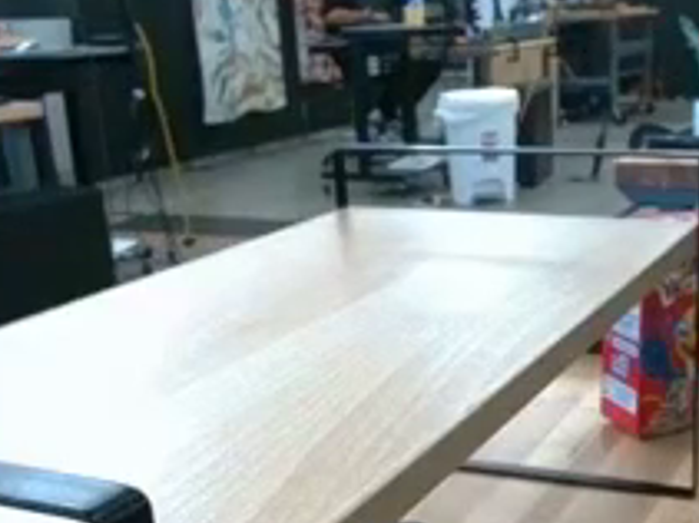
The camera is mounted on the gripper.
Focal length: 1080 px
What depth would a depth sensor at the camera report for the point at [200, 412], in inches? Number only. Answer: 12.0
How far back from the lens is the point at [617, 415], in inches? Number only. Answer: 24.9
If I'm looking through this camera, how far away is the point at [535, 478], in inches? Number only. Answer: 22.8
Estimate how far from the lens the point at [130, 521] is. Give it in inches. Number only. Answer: 6.4
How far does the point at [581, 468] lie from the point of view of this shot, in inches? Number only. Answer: 22.9
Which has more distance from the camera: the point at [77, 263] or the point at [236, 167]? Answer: point at [236, 167]
